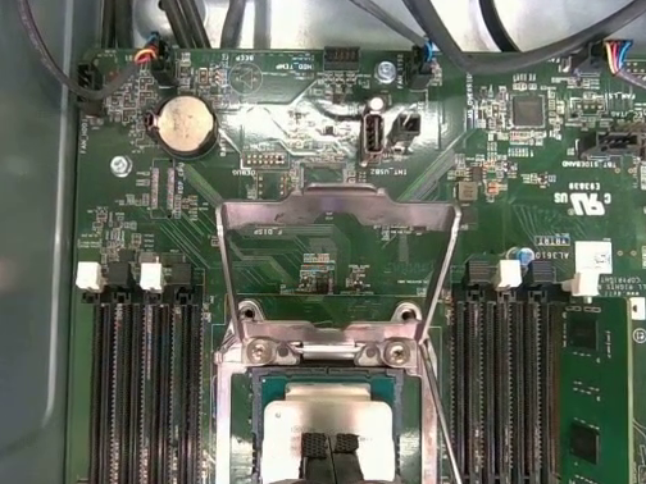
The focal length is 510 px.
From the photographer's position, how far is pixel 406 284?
179mm

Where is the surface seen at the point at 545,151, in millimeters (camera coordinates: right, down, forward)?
(80, -32, 187)

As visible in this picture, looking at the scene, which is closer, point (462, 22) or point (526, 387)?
point (526, 387)

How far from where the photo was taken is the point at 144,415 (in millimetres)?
170

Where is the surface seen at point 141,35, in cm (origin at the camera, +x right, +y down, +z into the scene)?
(-7.2, -8.2, 20.1)

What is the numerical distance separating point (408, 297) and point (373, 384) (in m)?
0.032

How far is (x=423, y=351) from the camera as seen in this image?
6.90 inches

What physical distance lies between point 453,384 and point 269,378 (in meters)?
0.063

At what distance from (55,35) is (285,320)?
0.124m

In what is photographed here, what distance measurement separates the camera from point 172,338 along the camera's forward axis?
0.564ft

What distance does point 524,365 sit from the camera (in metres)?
0.175

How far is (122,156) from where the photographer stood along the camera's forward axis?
0.587 feet

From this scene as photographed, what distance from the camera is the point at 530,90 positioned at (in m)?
0.189

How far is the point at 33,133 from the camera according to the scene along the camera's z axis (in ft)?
0.510

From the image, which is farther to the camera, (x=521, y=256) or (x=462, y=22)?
(x=462, y=22)

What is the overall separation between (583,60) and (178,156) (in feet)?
0.484

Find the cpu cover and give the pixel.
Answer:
(336, 209)
